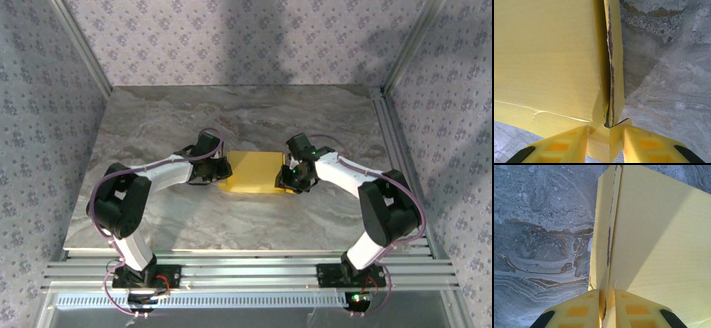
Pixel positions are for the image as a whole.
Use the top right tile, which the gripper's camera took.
Q1. Give me the side offset to the paper box at x=544, y=57, measured from the fingertips. Measure in centimetres. Tell me briefly.
A1. Around 4.5 centimeters left.

Q2. Report the depth value at the paper box at x=544, y=57. Measure in centimetres. Answer in a sentence.
A2. That's 10.1 centimeters.

Q3. From the hand camera, give the paper box at x=544, y=57's vertical offset from the gripper centerline. Measure in centimetres. Tell me briefly.
A3. Looks like 4.5 centimeters up.

